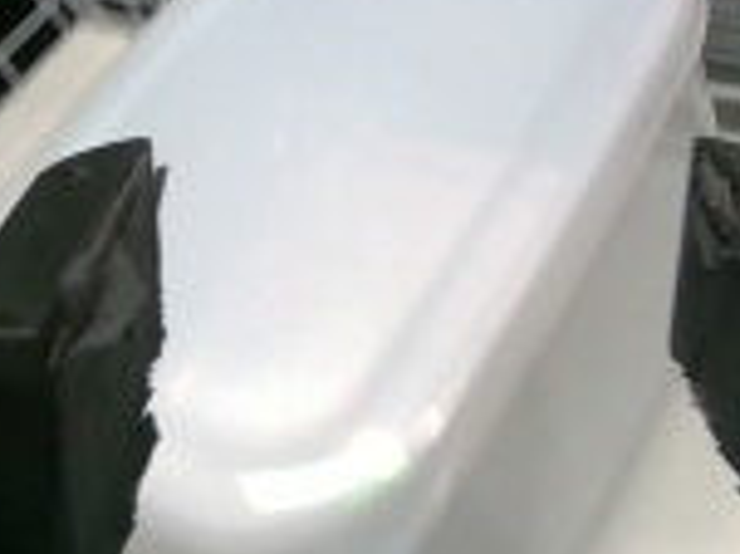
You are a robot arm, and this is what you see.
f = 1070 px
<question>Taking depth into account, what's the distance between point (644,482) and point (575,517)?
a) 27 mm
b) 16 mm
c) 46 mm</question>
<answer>a) 27 mm</answer>
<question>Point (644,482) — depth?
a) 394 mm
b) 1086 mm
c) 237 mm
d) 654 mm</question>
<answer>a) 394 mm</answer>
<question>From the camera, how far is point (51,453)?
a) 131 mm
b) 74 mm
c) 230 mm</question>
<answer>b) 74 mm</answer>
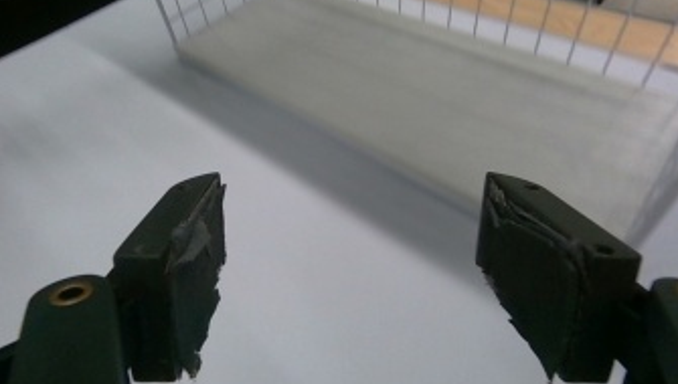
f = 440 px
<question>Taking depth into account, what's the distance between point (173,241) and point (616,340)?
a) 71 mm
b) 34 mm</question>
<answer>a) 71 mm</answer>
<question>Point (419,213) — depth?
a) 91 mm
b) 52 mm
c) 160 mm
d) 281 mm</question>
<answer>d) 281 mm</answer>
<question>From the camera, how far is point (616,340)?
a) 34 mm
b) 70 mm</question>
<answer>b) 70 mm</answer>
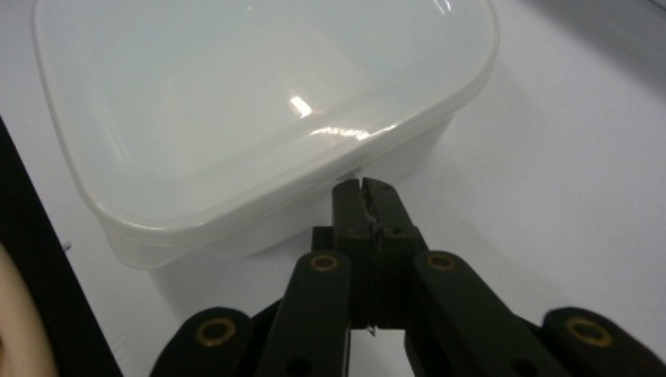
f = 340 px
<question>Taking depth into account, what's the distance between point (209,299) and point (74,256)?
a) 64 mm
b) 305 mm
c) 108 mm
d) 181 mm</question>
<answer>a) 64 mm</answer>
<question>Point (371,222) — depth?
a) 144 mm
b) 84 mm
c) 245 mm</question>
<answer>b) 84 mm</answer>
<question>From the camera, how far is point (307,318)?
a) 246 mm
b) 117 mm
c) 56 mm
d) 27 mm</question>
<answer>c) 56 mm</answer>
